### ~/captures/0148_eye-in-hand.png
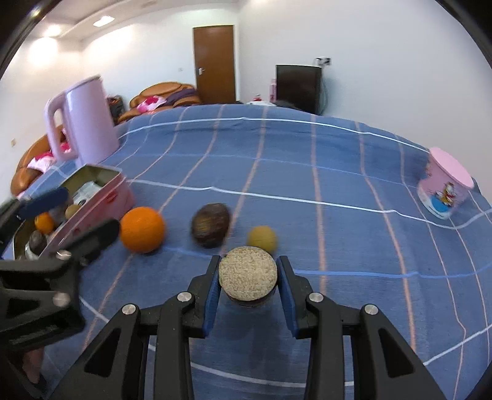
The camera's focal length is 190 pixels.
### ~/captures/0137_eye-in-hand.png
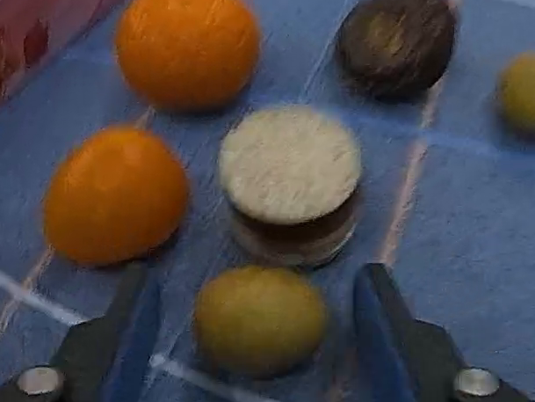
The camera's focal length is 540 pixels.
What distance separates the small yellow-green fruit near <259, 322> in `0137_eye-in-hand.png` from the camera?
It's 0.11 metres away.
